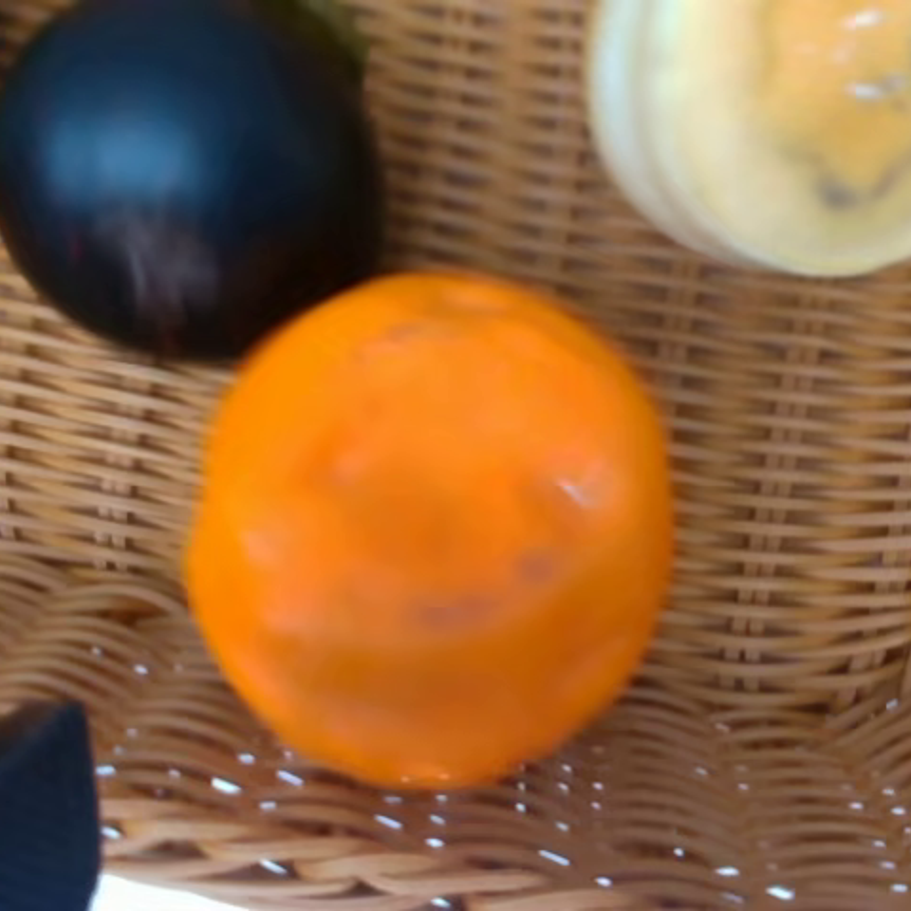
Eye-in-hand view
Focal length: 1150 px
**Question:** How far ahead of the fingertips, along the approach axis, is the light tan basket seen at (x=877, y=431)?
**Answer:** Roughly 110mm

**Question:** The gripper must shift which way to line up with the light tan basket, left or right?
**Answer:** Right

